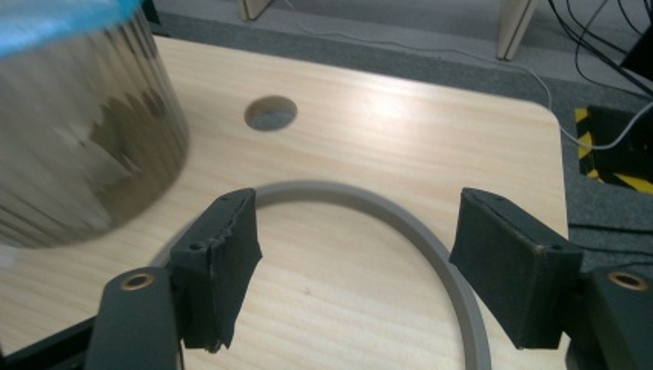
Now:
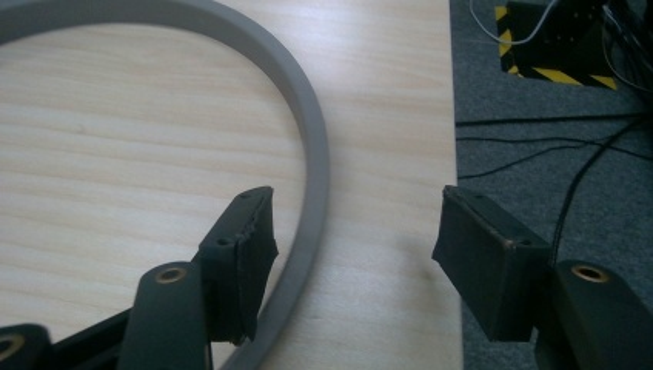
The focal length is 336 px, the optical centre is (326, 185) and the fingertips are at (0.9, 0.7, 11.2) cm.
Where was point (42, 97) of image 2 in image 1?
[280, 259]
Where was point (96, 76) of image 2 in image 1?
[313, 247]
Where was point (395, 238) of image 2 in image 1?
out of view
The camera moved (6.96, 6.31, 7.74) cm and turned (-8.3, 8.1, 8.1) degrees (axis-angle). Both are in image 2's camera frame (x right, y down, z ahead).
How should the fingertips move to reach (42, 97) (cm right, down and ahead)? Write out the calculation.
In image 1: (280, 259)
Lens distortion: small
Corrected for the turn = (280, 259) rotated by (8.3, -8.1, -8.1) degrees = (240, 220)
Parallax in x = 240 - 42 = 198 px
Pixels from centre = 240 - 326 = -86 px
Depth = (focal length · move right - pixels from centre · move ahead) / parallax = (336 · 6.96 - (-86) · 7.74) / 198 = (2338.56 - (-665.64)) / 198 = 3004.2 / 198 = 15.2 cm
Right of the camera ≈ -13.0 cm
Down from the camera ≈ -4.0 cm
Offset = (right, down, depth) - fingertips = (-13.0, -4.0, 15.2) - (0.9, 0.7, 11.2) = (-13.9, -4.7, 4.0) cm
Between the fingers? no
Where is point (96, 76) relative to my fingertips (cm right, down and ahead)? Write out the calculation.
In image 1: (313, 247)
Lens distortion: small
Corrected for the turn = (313, 247) rotated by (8.3, -8.1, -8.1) degrees = (271, 203)
Parallax in x = 271 - 96 = 175 px
Pixels from centre = 271 - 326 = -55 px
Depth = (focal length · move right - pixels from centre · move ahead) / parallax = (336 · 6.96 - (-55) · 7.74) / 175 = (2338.56 - (-425.7)) / 175 = 2764.26 / 175 = 15.8 cm
Right of the camera = (x - centre x) · depth / focal length = (96 - 326) · 15.8 / 336 = -10.8 cm
Down from the camera = (y - centre y) · depth / focal length = (76 - 185) · 15.8 / 336 = -5.1 cm
Offset = (right, down, depth) - fingertips = (-10.8, -5.1, 15.8) - (0.9, 0.7, 11.2) = (-11.7, -5.8, 4.6) cm
Between the fingers? no
